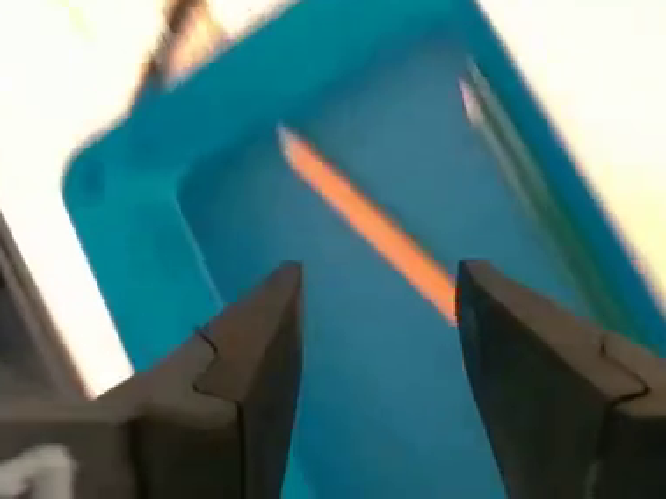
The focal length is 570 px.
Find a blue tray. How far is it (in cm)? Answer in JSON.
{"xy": [194, 209], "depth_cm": 29.9}
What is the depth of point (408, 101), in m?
0.261
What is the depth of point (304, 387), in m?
0.272
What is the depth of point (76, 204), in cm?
24.4
